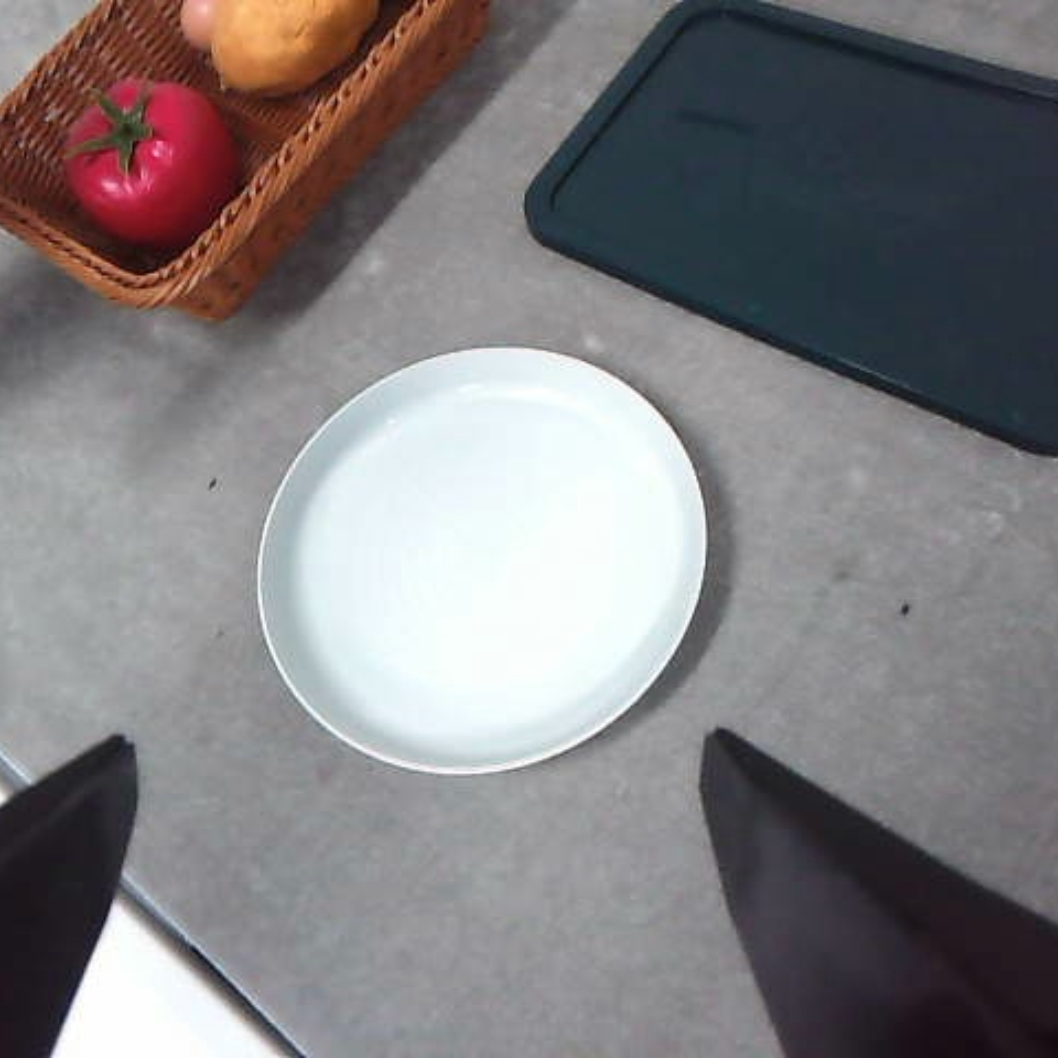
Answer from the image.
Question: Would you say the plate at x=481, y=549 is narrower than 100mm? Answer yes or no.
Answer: no

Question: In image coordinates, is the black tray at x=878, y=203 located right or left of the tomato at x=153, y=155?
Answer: right

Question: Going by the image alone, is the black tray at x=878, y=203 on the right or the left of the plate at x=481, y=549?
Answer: right

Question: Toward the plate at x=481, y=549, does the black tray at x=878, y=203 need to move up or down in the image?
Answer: down

